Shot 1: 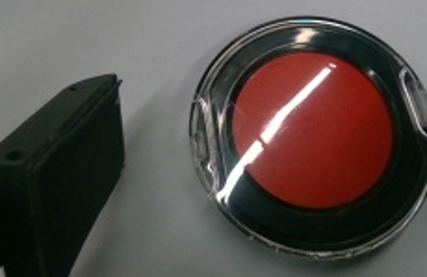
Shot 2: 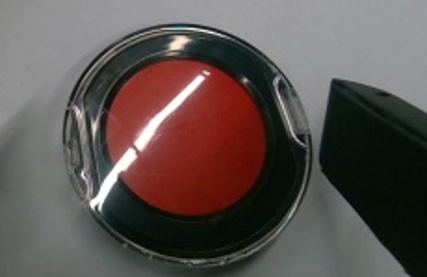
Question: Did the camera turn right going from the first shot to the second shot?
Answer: yes

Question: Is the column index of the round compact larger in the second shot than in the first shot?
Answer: no

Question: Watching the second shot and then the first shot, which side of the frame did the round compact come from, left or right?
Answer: left

